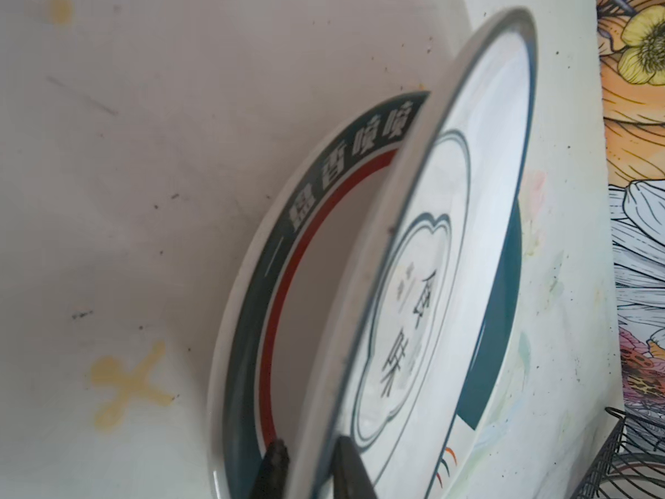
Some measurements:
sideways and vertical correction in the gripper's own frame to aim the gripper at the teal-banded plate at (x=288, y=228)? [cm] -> It's 0.5 cm to the left and 4.5 cm up.
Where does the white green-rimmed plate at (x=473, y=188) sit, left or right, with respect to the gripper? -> That's right.
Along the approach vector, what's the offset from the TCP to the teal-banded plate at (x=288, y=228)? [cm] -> I'd say 3.6 cm.
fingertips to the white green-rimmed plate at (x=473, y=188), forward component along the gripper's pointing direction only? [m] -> I'd say 0.089 m.
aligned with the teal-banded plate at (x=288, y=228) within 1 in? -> no
